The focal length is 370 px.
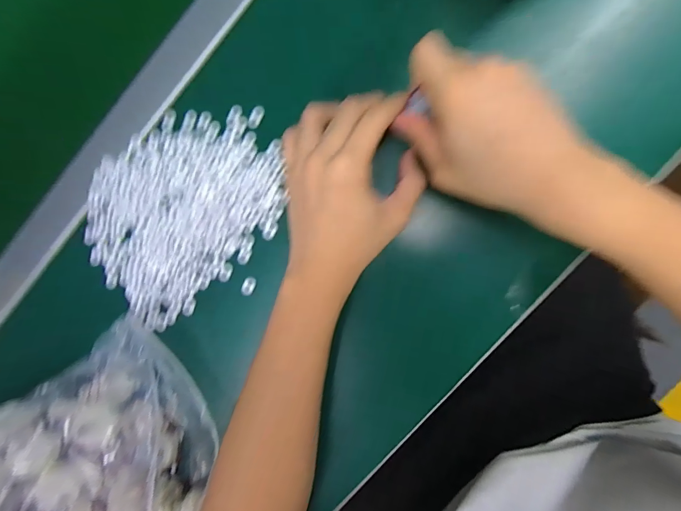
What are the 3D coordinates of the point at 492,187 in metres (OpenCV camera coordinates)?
(0.099, -0.044, 0.243)

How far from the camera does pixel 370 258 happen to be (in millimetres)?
283

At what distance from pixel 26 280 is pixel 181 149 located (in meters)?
0.200

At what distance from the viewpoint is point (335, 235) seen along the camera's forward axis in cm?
25.8

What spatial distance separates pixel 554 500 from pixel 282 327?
0.963 ft

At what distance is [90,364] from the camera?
1.001ft

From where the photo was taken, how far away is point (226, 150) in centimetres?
32.3

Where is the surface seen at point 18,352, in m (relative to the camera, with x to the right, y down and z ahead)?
(-0.365, 0.109, 0.419)

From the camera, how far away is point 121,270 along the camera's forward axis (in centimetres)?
33.9

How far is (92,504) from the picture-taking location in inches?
11.80

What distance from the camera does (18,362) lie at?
433 mm

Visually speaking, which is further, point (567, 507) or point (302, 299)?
point (567, 507)

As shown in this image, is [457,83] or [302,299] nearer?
[457,83]

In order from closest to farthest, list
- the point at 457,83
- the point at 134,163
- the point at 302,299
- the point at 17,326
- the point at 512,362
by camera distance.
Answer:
the point at 457,83 → the point at 302,299 → the point at 134,163 → the point at 17,326 → the point at 512,362

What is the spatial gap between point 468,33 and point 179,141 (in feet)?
0.862

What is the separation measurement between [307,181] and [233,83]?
0.129 m

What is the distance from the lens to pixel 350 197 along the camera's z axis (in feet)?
0.836

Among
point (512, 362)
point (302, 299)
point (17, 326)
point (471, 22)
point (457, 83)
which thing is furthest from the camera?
point (512, 362)

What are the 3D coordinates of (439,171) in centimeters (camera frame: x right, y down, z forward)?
(6.9, -5.9, 25.8)

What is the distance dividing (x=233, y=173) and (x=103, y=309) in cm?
30.2

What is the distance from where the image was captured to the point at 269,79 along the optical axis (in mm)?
319

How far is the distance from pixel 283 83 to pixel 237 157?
75 millimetres
